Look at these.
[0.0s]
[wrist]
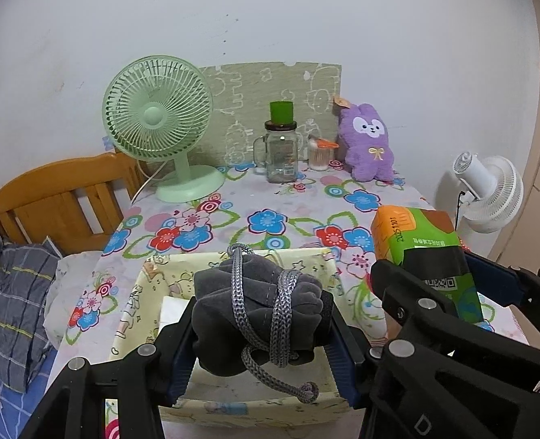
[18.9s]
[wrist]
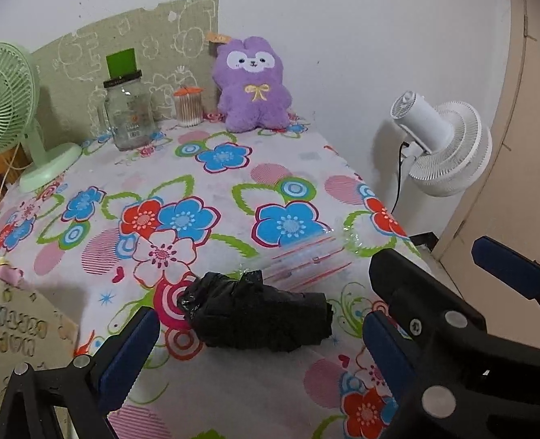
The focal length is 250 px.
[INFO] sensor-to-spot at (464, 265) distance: 0.946 meters.
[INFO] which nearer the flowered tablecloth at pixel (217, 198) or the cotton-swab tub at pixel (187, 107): The flowered tablecloth.
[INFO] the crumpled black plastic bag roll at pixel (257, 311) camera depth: 0.140 meters.
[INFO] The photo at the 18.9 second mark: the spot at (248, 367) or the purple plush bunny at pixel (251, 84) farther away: The purple plush bunny at pixel (251, 84).
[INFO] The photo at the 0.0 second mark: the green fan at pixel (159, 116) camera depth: 0.384 meters.
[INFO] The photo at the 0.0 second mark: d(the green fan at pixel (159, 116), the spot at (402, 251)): 0.427 meters.
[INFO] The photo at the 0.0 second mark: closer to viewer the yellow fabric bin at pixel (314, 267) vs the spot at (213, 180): The yellow fabric bin at pixel (314, 267).
